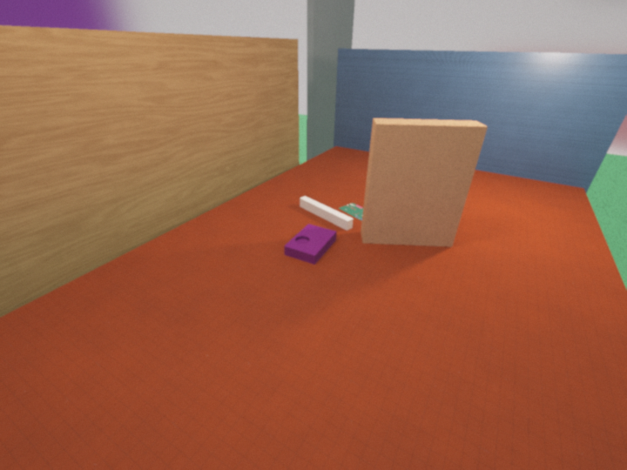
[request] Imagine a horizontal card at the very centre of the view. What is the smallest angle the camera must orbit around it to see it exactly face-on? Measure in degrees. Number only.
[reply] 59
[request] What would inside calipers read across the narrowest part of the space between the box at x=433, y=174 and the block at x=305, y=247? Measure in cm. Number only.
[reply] 5.7
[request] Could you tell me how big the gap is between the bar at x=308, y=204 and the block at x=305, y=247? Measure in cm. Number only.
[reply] 5.1
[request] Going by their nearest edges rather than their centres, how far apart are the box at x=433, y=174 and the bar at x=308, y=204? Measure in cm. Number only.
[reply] 2.5
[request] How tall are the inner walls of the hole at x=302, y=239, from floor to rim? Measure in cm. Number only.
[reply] 0.8
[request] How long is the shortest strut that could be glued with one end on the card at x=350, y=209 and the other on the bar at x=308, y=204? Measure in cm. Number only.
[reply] 4.4
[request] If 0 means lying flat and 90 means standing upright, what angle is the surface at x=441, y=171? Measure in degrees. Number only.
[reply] 90
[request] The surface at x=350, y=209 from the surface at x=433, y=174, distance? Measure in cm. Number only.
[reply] 26.6
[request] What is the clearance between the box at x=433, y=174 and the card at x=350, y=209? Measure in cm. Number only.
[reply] 5.4
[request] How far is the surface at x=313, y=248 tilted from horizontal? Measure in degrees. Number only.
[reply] 1
